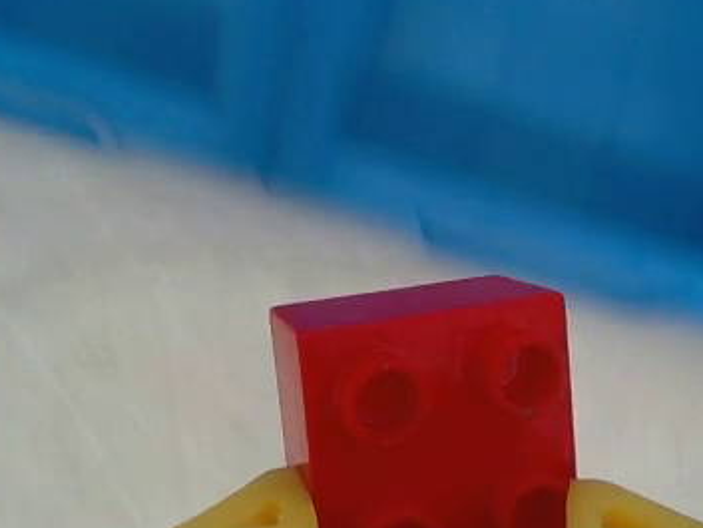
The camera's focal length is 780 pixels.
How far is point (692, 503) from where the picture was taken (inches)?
The range from the camera to point (692, 503) is 9.7in.
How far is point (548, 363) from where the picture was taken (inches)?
The range from the camera to point (548, 363) is 3.3in.
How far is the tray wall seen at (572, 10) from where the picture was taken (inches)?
The range from the camera to the tray wall seen at (572, 10) is 10.1in.
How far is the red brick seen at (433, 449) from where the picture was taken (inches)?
The range from the camera to the red brick seen at (433, 449) is 3.2in.
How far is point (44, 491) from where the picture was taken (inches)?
The range from the camera to point (44, 491) is 9.4in.
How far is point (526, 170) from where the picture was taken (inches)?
The range from the camera to point (526, 170) is 9.9in.
